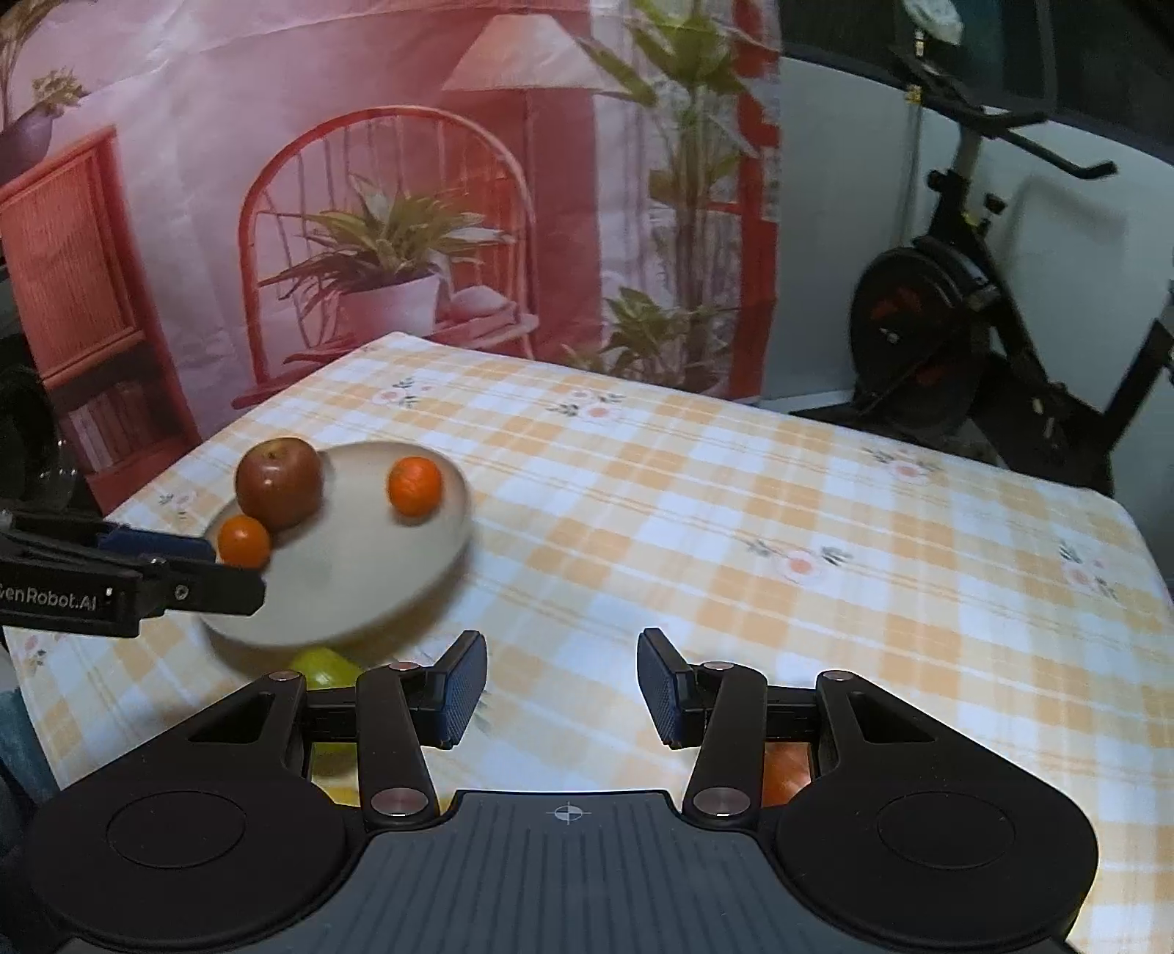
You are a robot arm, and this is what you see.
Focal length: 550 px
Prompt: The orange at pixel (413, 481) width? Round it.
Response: The real-world width of the orange at pixel (413, 481) is close to 4 cm.

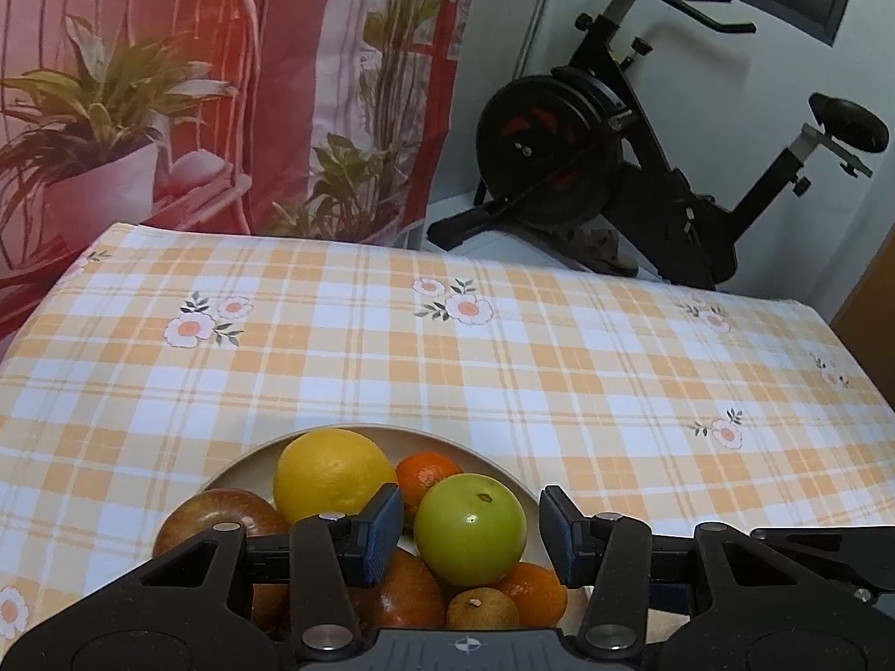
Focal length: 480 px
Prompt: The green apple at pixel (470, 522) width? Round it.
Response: The real-world width of the green apple at pixel (470, 522) is close to 5 cm.

